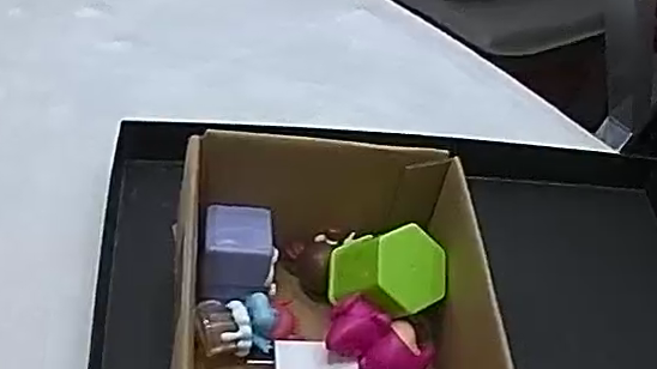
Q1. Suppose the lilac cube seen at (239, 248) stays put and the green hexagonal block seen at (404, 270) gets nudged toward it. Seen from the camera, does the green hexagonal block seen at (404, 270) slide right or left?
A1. left

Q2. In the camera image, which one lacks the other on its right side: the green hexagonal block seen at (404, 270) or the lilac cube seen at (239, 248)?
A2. the green hexagonal block

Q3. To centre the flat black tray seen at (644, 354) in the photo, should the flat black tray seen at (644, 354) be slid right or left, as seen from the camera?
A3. left

